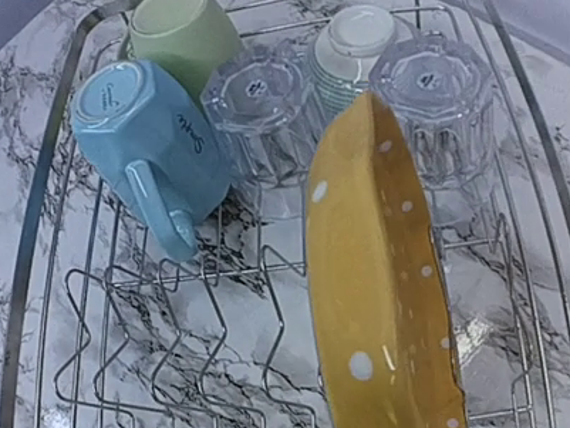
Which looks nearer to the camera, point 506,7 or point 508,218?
point 508,218

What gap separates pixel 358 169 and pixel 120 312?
28.5 cm

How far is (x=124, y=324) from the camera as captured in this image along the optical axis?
352 millimetres

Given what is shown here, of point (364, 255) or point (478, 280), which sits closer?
point (364, 255)

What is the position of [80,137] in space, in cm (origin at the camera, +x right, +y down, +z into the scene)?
(-11.8, -4.5, 26.4)

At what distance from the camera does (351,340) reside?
11.4 centimetres

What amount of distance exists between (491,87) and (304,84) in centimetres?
10.4

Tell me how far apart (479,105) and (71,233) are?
0.342 metres

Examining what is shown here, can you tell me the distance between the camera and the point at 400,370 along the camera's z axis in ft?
0.356

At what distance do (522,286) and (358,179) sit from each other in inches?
9.04

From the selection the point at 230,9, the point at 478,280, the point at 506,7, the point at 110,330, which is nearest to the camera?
the point at 478,280

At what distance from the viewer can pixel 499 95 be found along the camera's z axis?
373 mm

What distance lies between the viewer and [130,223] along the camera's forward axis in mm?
394

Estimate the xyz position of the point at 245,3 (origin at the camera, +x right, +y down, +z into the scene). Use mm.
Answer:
(-42, -225, 492)

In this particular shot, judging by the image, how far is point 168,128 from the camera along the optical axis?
0.901 feet

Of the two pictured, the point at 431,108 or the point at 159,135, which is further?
the point at 159,135

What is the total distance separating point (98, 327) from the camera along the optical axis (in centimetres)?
35.8

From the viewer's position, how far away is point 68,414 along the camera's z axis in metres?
0.330

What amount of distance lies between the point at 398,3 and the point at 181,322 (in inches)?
13.95

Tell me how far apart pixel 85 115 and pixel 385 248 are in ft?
0.699

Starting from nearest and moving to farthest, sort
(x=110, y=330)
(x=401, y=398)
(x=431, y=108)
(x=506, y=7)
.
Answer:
(x=401, y=398) < (x=431, y=108) < (x=110, y=330) < (x=506, y=7)

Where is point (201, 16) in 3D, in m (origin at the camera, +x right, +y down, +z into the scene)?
(-0.054, -0.129, 0.300)

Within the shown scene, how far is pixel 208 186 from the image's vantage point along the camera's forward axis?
329 mm
